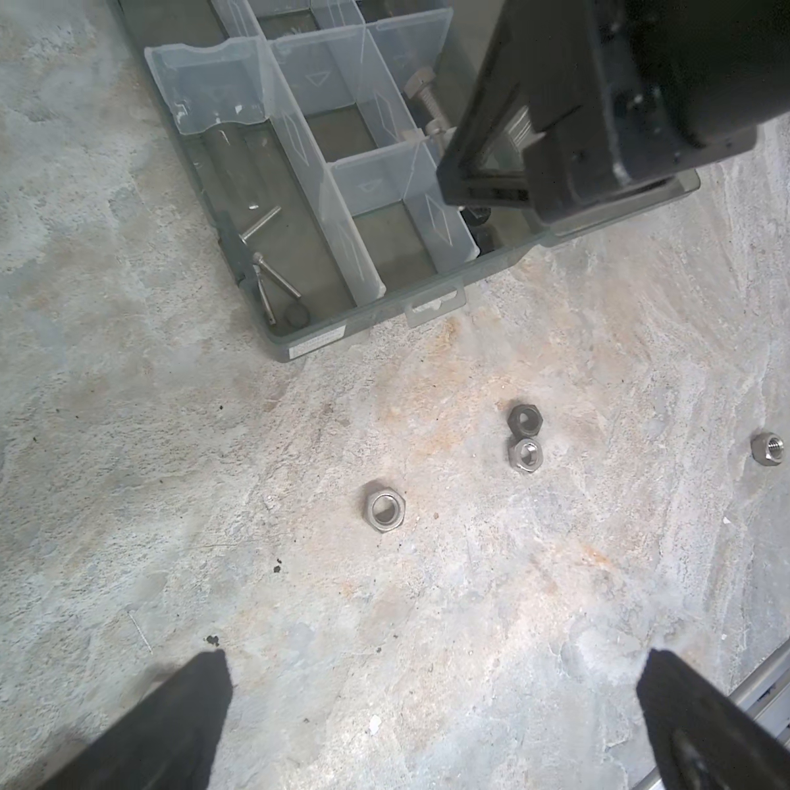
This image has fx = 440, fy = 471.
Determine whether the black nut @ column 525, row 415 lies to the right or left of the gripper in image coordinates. Right.
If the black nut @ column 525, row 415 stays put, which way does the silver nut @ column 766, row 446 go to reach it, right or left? Left.
